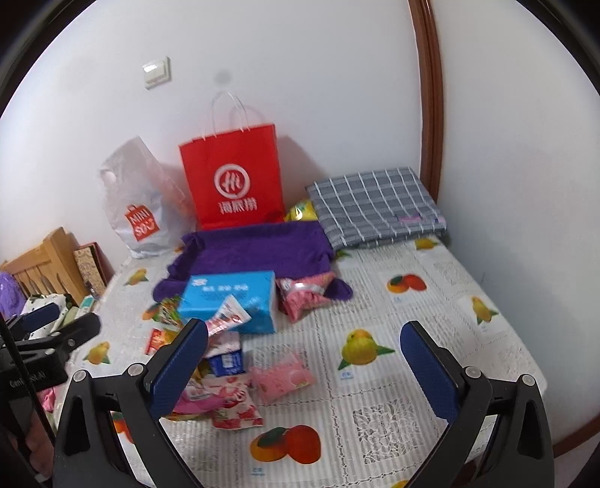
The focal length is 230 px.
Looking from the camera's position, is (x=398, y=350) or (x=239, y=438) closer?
(x=239, y=438)

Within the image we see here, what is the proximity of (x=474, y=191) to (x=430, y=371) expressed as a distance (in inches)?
24.32

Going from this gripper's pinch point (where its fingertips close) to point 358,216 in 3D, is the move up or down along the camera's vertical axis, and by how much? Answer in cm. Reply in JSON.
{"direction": "up", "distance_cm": 13.4}

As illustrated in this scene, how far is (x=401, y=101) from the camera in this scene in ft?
1.75

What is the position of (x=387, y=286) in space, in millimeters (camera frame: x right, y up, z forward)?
(152, -58, 408)

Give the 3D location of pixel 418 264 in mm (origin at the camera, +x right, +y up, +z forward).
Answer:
(242, -19, 453)

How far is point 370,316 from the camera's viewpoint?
0.36 meters

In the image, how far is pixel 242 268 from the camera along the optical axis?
0.48 meters

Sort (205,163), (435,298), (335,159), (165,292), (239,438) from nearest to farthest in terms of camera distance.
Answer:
(239,438) → (435,298) → (165,292) → (205,163) → (335,159)

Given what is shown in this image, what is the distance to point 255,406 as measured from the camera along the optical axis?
23.8 cm

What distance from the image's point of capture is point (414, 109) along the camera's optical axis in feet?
1.80

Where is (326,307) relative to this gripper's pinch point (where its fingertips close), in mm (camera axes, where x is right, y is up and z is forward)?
(35, -51, 254)

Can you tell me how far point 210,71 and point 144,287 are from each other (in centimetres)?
58.7

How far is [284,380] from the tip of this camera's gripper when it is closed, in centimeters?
17.7

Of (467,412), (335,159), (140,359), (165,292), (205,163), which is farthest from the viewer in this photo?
(335,159)

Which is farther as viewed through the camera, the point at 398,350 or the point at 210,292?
the point at 210,292

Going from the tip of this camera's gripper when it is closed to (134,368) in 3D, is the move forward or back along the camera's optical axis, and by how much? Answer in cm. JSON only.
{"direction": "back", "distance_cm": 6.9}

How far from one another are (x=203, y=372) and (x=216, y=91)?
647 mm

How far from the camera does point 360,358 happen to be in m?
0.30

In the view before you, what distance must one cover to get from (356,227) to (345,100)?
1.195 ft

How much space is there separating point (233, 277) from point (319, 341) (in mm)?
172

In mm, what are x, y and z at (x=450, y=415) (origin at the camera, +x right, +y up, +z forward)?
(51, -56, 54)

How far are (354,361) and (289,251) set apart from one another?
293mm

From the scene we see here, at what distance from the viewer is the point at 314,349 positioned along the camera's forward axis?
317mm

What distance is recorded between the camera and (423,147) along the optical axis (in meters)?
0.61

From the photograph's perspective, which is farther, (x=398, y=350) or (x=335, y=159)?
(x=335, y=159)

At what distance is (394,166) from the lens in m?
0.65
